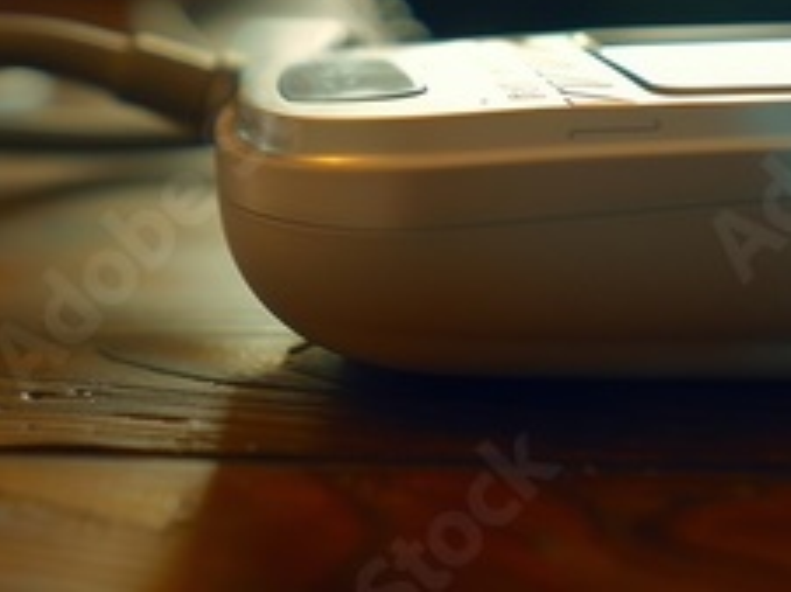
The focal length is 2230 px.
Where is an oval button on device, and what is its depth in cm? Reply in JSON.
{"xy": [348, 82], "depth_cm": 27.6}
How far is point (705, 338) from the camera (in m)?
0.264
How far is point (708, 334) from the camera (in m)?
0.264
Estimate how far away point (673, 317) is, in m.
0.262
